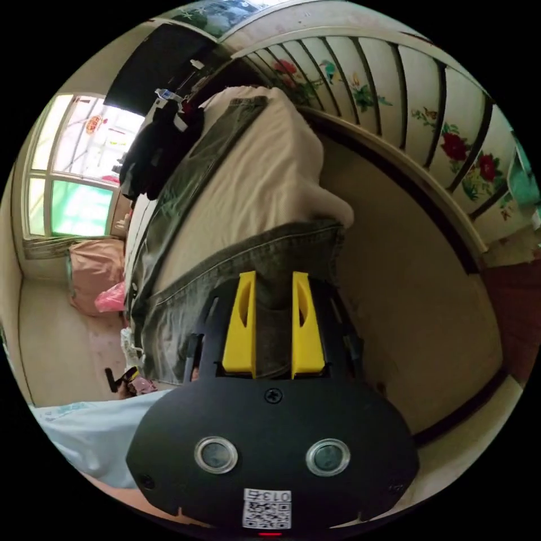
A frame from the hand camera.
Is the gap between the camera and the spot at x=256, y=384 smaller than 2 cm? No.
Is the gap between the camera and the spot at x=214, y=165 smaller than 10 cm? No.
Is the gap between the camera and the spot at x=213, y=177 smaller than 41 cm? Yes.
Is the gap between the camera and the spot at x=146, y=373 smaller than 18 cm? No.
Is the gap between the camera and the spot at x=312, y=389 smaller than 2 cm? No.
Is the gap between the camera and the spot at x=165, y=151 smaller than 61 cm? Yes.
